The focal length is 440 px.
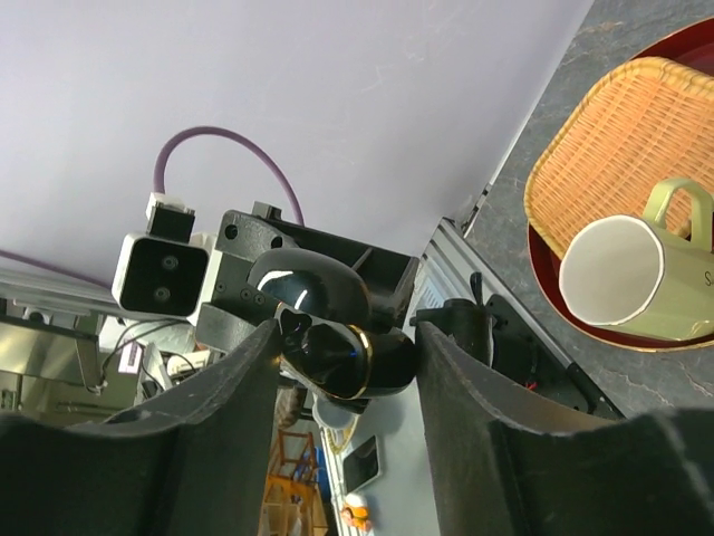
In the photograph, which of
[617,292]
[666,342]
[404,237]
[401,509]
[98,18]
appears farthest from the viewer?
[404,237]

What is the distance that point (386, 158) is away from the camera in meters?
0.679

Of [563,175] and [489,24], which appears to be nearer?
[563,175]

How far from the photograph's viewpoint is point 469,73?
636 millimetres

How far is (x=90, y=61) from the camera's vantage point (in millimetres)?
533

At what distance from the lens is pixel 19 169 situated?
1.911 feet

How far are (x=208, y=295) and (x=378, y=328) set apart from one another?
138 mm

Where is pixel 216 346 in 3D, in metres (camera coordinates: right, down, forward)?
(-0.068, 0.039, 0.216)

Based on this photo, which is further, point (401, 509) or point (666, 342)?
point (401, 509)

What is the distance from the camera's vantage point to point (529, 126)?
604 mm

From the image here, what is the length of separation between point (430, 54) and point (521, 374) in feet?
1.463

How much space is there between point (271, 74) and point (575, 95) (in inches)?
15.43

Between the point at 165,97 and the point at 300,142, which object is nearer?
the point at 165,97

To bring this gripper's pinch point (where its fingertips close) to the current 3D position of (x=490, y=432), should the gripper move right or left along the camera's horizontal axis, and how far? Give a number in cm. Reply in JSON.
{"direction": "right", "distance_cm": 2.3}

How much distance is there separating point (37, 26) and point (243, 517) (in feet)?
2.081

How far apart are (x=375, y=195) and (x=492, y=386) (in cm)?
63.7

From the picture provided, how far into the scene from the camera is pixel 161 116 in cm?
58.3

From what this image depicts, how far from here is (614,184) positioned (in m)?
0.445

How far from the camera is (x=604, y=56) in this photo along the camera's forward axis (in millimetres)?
511

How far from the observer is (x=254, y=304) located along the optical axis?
8.90 inches

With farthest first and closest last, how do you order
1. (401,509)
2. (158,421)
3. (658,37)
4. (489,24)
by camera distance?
(401,509), (489,24), (658,37), (158,421)

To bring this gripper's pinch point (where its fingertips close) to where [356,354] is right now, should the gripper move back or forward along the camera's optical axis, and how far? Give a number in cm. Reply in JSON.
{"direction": "back", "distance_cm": 2.7}

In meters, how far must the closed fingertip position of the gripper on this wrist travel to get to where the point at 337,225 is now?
0.582

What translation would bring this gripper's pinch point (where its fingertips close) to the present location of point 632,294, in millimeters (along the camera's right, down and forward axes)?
(204, -2, 166)

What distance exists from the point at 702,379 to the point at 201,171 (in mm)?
623

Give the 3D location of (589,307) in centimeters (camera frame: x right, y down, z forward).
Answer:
(17.8, 2.9, 32.8)

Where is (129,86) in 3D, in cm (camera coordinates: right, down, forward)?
(-28.9, -23.4, 55.6)
